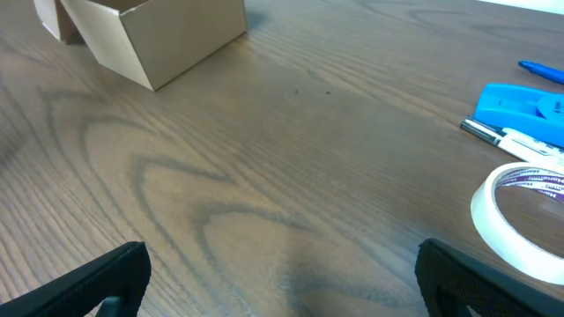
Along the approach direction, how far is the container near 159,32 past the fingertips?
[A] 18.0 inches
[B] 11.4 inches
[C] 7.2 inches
[B]

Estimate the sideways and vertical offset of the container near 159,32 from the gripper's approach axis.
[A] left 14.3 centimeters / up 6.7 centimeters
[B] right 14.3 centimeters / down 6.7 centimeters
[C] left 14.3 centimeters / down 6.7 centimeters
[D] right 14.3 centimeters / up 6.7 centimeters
[A]

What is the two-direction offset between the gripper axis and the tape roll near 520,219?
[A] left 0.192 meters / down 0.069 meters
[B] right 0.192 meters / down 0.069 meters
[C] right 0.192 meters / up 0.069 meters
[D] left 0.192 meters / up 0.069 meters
[B]

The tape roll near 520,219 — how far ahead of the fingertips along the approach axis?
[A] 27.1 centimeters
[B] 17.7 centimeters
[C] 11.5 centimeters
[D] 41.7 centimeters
[C]

